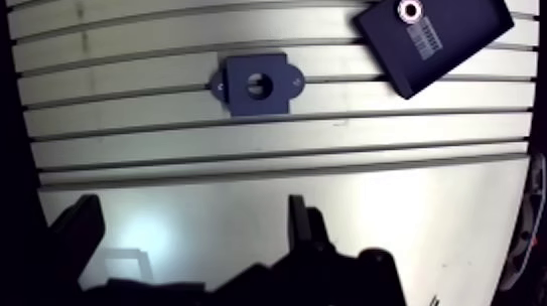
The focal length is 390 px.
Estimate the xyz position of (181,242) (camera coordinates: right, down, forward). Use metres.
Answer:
(-0.136, 0.133, 0.554)

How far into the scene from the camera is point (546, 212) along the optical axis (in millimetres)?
1757

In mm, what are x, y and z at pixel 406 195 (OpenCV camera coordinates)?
(199, 63, 552)

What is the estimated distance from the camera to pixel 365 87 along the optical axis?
0.504 meters

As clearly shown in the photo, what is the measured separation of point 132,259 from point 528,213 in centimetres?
68.1

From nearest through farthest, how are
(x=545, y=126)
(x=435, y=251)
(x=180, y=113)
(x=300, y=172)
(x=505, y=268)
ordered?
(x=180, y=113), (x=300, y=172), (x=435, y=251), (x=505, y=268), (x=545, y=126)

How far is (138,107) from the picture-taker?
19.49 inches

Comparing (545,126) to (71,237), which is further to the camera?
(545,126)

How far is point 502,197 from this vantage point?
1.855 feet

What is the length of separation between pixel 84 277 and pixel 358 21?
0.575m

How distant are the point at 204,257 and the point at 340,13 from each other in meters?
0.399

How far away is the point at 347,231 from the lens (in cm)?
56.6

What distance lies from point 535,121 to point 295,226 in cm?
191.7

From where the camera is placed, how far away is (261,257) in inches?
22.46

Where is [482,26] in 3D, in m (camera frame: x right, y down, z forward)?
(0.300, -0.182, 0.474)

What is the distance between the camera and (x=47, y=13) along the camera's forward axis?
43.8 centimetres

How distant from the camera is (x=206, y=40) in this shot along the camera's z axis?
0.471 m

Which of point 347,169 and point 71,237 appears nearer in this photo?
point 71,237

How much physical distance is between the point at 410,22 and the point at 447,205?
0.948 feet

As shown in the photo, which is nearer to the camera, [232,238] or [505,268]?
[232,238]

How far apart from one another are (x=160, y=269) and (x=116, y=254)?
0.075 metres

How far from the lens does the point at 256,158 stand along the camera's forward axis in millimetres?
533

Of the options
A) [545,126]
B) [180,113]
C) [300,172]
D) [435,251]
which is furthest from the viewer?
[545,126]
